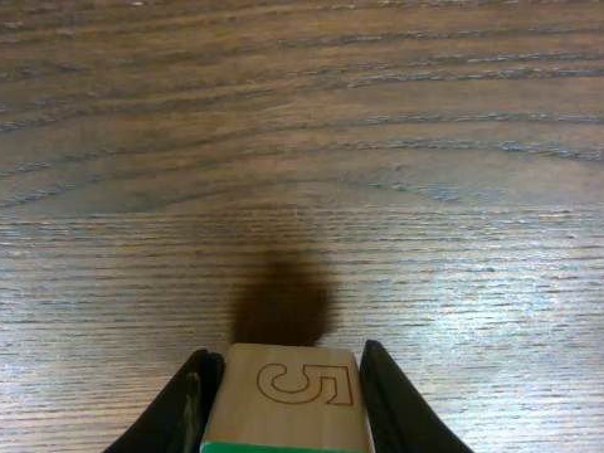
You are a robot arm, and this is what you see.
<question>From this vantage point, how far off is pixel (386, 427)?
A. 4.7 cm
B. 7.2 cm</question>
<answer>B.</answer>
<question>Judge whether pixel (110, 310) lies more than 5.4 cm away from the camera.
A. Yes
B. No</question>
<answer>A.</answer>
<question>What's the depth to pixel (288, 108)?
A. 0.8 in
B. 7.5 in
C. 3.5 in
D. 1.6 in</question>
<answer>C.</answer>
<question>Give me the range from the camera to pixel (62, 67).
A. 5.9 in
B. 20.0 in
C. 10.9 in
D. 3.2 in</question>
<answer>D.</answer>
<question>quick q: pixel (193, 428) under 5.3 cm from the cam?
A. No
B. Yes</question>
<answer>A.</answer>
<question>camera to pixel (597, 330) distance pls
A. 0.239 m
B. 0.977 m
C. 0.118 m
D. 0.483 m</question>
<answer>C.</answer>
